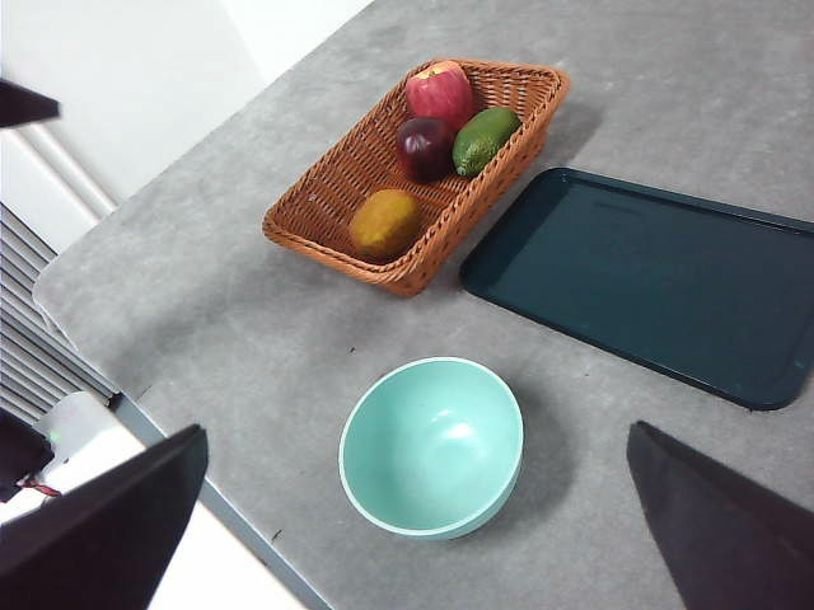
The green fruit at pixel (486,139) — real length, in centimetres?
7.6

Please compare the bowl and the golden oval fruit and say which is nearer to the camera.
bowl

